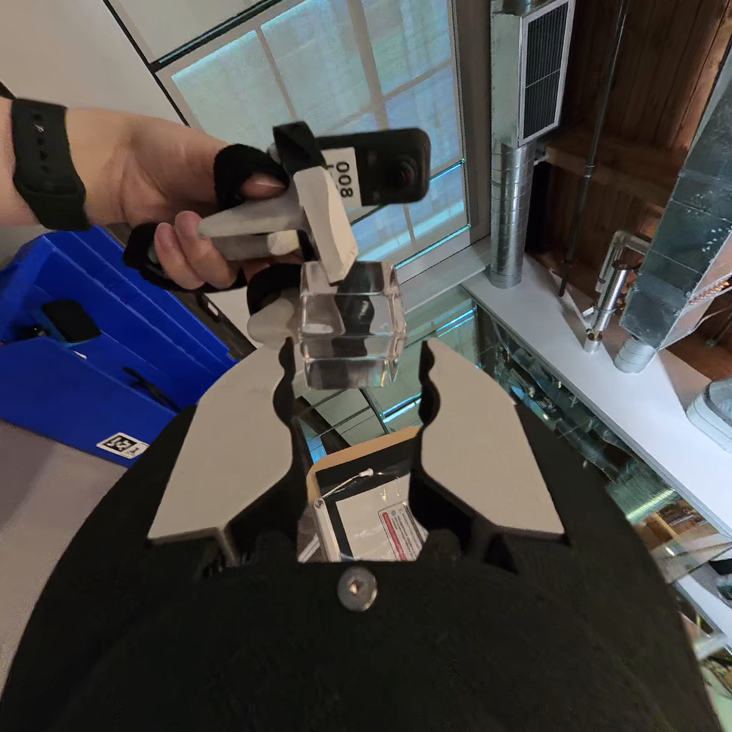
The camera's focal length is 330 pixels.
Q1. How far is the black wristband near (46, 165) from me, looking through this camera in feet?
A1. approx. 0.6 feet

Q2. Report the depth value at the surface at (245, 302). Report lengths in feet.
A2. approx. 10.4 feet

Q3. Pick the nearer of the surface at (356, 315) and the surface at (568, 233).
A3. the surface at (356, 315)

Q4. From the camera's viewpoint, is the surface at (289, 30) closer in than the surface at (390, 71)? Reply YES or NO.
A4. YES

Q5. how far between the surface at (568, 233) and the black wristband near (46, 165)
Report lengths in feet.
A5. approx. 13.2 feet

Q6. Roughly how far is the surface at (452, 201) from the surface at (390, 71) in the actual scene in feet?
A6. approx. 4.4 feet

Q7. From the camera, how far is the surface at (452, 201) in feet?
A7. approx. 11.3 feet

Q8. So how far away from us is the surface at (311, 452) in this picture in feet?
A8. approx. 12.1 feet

